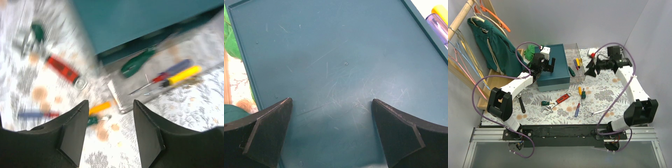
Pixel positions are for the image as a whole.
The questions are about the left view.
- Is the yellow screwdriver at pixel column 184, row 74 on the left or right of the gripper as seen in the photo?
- right
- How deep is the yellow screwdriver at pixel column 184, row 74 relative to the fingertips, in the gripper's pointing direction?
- 136 mm
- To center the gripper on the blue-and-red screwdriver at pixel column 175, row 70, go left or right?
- right
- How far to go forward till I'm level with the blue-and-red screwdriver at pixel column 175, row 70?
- 144 mm
